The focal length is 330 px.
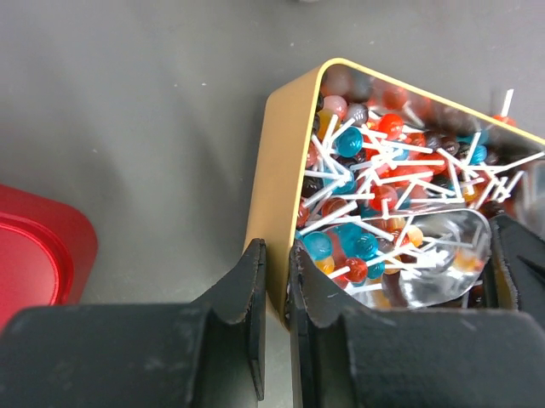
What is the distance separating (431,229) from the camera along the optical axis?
7.59 inches

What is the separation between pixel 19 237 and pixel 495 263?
0.23m

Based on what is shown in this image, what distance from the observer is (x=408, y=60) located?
218 mm

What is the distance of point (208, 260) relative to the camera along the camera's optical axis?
187mm

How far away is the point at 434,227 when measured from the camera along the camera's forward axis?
0.633ft

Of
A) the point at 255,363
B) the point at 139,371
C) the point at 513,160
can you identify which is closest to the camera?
the point at 139,371

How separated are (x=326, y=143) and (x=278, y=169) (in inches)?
1.48

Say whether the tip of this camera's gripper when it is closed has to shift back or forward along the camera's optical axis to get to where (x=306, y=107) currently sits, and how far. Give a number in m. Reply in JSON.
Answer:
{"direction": "back", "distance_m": 0.019}

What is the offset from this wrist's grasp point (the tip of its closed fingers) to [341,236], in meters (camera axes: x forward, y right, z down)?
(0.027, 0.034, -0.002)

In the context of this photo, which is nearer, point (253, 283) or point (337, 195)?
point (253, 283)

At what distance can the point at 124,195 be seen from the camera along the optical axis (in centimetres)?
17.0

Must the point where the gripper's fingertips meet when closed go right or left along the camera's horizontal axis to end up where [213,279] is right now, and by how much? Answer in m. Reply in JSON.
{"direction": "left", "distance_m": 0.037}

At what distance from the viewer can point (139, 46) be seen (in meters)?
0.17

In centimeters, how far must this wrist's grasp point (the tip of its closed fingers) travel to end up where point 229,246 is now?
5.0

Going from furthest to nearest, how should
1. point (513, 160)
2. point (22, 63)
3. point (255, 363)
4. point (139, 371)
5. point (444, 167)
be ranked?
point (513, 160) > point (444, 167) > point (22, 63) > point (255, 363) > point (139, 371)

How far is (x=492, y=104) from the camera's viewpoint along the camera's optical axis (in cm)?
24.5

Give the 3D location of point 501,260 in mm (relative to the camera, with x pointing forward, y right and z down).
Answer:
(184, 126, 31)

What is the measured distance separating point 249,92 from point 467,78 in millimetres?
162

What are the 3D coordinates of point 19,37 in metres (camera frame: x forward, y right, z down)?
(0.150, -0.118, -0.076)

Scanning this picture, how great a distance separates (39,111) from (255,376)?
0.15 metres

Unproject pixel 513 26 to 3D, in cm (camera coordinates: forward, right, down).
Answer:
(24.6, 17.7, -13.3)

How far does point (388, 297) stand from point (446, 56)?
170 mm

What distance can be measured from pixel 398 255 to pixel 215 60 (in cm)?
14.9

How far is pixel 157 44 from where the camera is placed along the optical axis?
0.555ft

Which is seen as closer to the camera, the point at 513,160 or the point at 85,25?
the point at 85,25

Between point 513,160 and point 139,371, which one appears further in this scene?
point 513,160

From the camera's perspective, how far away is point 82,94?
0.526ft
